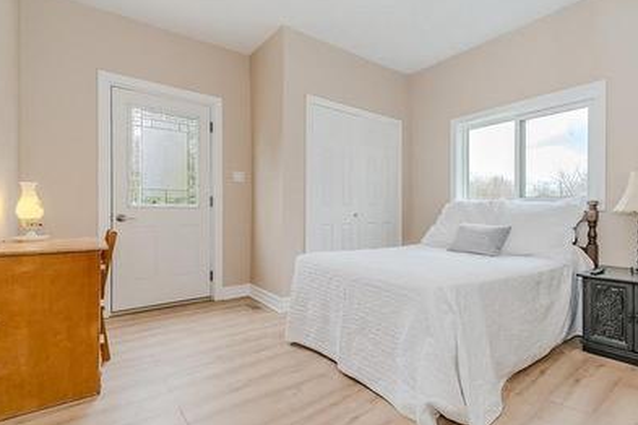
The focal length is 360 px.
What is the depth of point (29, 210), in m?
2.20
